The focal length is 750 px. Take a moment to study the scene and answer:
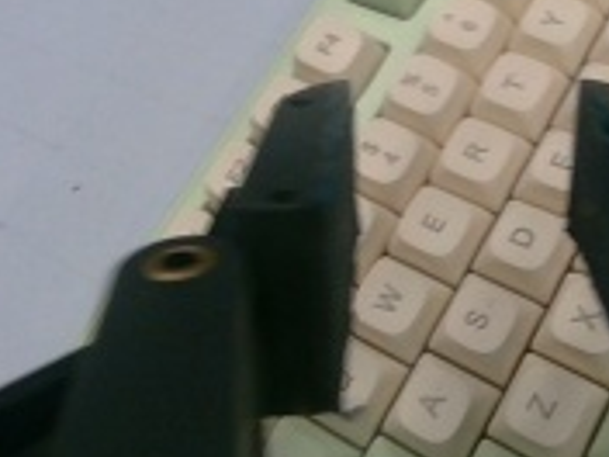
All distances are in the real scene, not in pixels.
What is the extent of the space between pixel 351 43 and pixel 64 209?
11.6cm

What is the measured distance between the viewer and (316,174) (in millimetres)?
86

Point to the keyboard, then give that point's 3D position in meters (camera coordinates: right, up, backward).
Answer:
(589,53), at (0.065, 0.040, -0.163)

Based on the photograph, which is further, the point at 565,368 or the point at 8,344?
the point at 8,344

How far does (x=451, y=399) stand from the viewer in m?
0.14

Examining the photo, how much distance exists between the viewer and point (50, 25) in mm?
293

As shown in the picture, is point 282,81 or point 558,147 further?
point 282,81

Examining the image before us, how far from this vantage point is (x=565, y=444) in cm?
13.0

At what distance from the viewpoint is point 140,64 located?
10.42 inches

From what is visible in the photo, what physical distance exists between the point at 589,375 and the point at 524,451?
19 mm

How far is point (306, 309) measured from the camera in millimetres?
84

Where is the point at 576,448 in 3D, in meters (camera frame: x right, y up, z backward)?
(0.049, -0.040, -0.131)

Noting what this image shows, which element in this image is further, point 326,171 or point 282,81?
point 282,81

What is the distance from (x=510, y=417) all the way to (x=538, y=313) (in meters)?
0.02

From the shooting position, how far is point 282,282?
0.08 m

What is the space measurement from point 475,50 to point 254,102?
0.178ft

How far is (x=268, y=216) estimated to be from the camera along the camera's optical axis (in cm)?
8.0

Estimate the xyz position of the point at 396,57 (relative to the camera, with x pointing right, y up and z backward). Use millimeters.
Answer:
(23, 42, -183)
